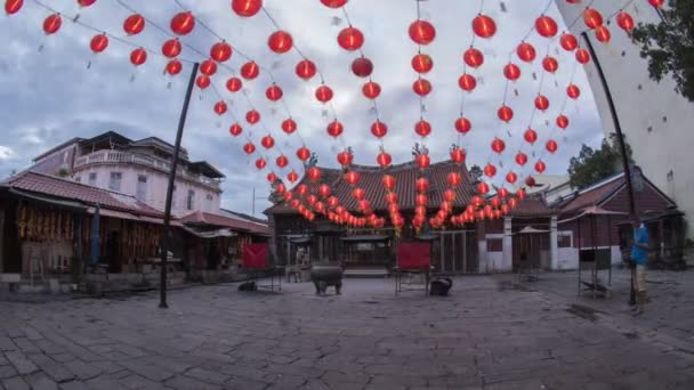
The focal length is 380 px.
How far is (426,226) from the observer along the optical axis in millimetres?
23859

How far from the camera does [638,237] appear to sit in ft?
24.4

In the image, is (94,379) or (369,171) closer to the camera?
(94,379)

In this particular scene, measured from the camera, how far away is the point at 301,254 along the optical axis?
2427 cm

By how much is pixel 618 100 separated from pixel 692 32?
18.4m

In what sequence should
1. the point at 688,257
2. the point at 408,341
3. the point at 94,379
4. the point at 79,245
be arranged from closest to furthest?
the point at 94,379 < the point at 408,341 < the point at 79,245 < the point at 688,257

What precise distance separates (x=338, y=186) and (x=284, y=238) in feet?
18.1

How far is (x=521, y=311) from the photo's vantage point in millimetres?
7793

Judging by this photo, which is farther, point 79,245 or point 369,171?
point 369,171

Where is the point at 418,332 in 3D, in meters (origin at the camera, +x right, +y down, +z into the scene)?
(1.12, 2.15, 5.98)

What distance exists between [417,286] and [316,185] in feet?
44.9

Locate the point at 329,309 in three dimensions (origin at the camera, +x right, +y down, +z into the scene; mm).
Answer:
(-399, 2585, 8609)

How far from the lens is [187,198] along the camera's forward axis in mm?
31781

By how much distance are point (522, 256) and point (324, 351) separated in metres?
15.6

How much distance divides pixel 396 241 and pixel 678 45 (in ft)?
54.8

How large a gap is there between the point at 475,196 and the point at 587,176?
13.0 metres

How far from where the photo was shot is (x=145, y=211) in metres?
15.2

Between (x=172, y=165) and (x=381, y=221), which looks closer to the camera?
(x=172, y=165)

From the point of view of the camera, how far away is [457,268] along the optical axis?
23.7 meters

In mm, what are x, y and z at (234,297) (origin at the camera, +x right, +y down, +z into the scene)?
(-3395, 3085, 11539)

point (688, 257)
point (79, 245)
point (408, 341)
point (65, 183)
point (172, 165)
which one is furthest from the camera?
point (688, 257)

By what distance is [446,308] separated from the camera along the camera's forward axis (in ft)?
28.2

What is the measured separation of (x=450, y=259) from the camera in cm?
2383
